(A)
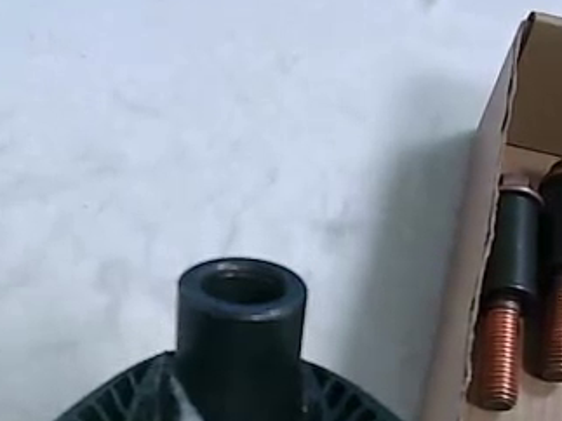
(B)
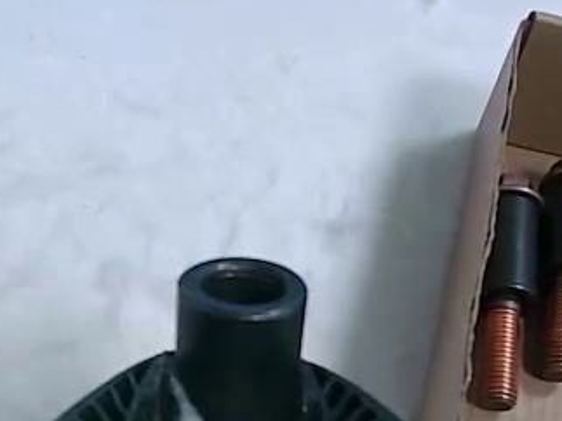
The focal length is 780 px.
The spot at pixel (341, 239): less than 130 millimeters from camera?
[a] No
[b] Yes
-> [a]
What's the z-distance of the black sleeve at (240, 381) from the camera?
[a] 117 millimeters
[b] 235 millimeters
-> [a]
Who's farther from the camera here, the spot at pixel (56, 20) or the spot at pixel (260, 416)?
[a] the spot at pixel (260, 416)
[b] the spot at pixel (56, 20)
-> [b]
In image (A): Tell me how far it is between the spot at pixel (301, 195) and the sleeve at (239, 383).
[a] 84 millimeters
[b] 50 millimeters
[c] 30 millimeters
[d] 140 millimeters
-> [d]
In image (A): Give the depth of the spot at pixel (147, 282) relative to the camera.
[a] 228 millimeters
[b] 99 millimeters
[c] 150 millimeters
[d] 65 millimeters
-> [a]
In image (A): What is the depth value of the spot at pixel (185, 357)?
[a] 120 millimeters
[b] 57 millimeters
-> [a]
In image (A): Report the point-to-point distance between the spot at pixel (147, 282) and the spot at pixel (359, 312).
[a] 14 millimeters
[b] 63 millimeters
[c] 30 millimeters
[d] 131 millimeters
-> [b]
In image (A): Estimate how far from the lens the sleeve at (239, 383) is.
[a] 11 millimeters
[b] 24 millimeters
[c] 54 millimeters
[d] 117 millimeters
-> [d]
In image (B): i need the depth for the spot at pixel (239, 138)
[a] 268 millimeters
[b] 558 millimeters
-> [a]
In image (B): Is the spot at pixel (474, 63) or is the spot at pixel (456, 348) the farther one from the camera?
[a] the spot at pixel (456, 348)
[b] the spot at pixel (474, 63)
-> [b]
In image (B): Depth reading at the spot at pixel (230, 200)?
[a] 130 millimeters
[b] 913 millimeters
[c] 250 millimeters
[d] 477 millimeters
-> [c]
